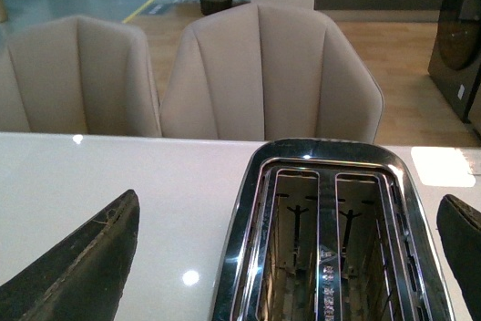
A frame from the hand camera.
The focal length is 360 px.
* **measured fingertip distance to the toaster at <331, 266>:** 18 centimeters
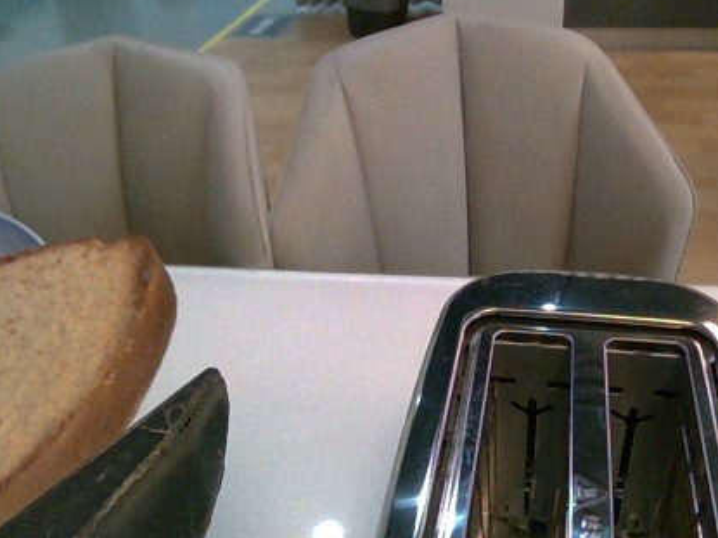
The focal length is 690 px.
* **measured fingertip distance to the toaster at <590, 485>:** 18 centimeters
